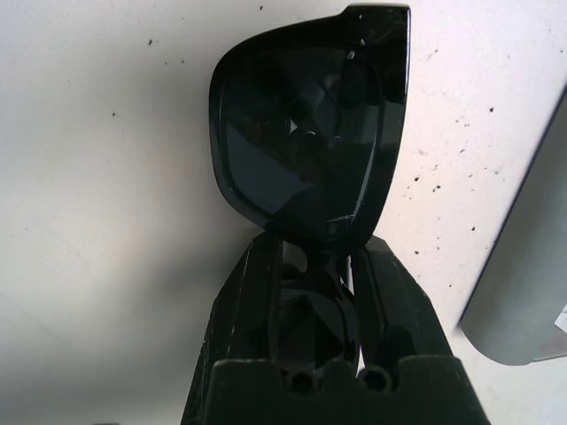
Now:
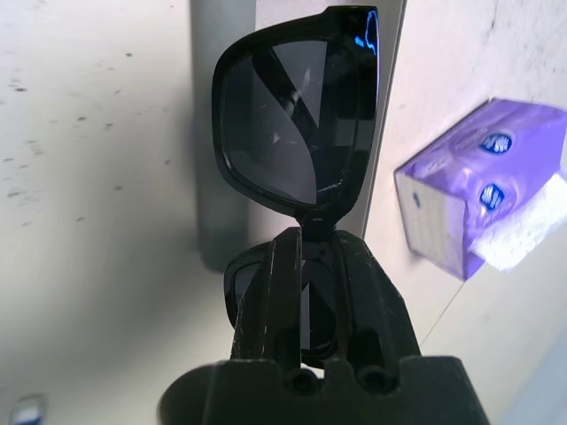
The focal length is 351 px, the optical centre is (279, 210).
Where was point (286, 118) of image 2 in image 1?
moved
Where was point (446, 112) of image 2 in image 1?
out of view
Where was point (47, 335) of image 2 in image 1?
hidden
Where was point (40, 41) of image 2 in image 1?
[428, 94]
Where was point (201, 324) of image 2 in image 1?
hidden
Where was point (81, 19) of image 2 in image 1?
[478, 68]
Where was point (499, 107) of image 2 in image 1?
out of view
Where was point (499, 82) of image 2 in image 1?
out of view
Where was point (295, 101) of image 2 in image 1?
moved
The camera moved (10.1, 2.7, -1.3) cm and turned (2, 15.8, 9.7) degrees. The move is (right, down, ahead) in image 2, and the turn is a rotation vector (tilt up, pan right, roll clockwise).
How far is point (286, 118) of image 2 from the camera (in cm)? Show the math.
Match in image 1: it moved, so can't triangulate
Depth by eye ≈ 12.6 cm
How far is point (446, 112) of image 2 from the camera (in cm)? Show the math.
Match in image 1: out of view, so can't triangulate
Depth by eye ≈ 28.0 cm
